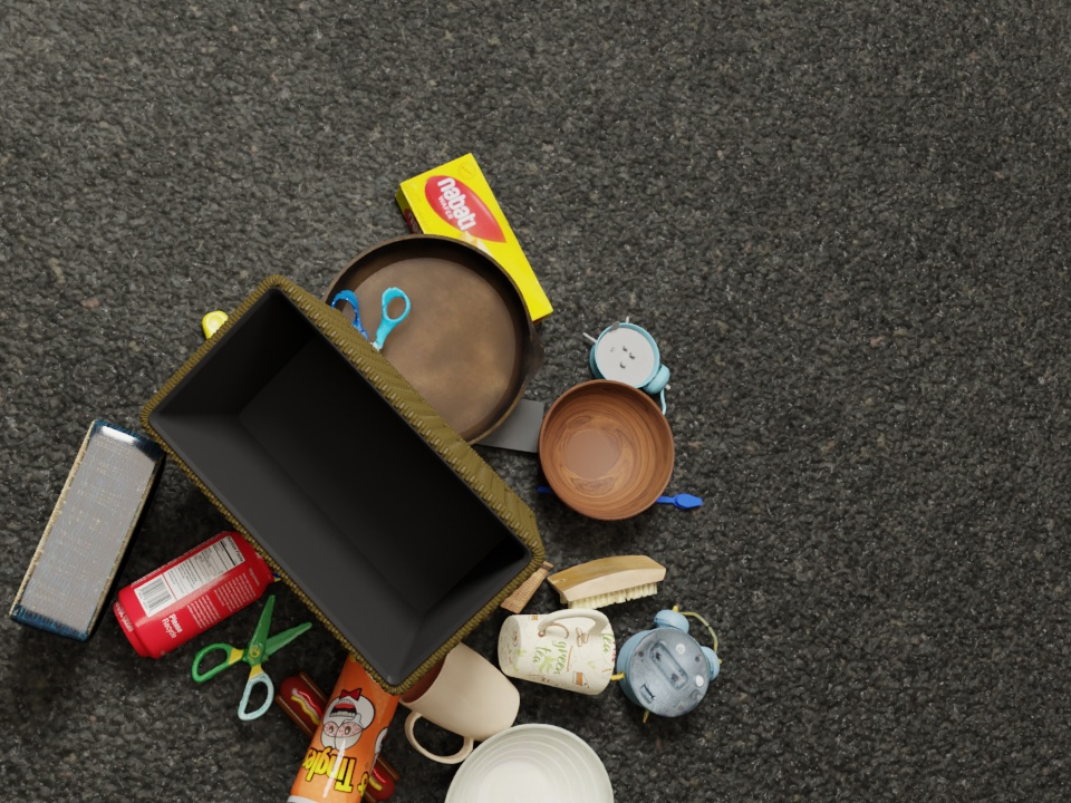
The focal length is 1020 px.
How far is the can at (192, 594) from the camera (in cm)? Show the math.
Opposite edges: (123, 632), (258, 553)
Real size across the view ≈ 15.1 cm
Apparent size = √((258 − 123)² + (632 − 553)²) = 156 px
Distance from the camera = focal length × real size ÷ apparent size = 1020 × 15.1 ÷ 156 = 98.7 cm
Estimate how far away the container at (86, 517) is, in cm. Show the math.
Opposite edges: (133, 433), (48, 632)
Real size across the view ≈ 20.1 cm
Apparent size = √((133 − 48)² + (632 − 433)²) = 216 px
Distance from the camera = focal length × real size ÷ apparent size = 1020 × 20.1 ÷ 216 = 94.9 cm
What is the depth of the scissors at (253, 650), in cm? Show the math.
Opposite edges: (311, 623), (236, 713)
Real size across the view ≈ 11.5 cm
Apparent size = √((311 − 236)² + (713 − 623)²) = 117 px
Distance from the camera = focal length × real size ÷ apparent size = 1020 × 11.5 ÷ 117 = 100.3 cm
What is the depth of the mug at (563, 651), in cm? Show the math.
Opposite edges: (497, 651), (616, 651)
Real size across the view ≈ 11.8 cm
Apparent size = 616 − 497 = 119 px
Distance from the camera = focal length × real size ÷ apparent size = 1020 × 11.8 ÷ 119 = 101.1 cm
